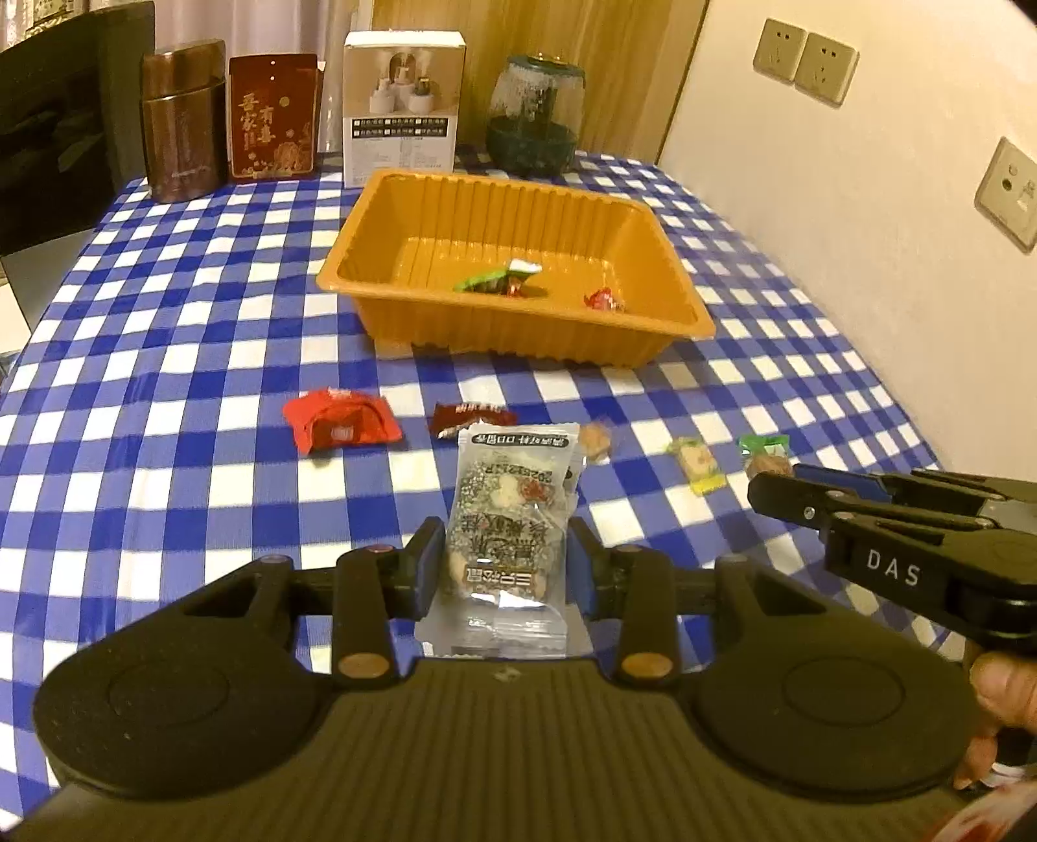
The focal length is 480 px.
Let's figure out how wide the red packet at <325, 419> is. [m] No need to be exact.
0.03

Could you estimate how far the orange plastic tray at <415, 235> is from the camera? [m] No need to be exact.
0.45

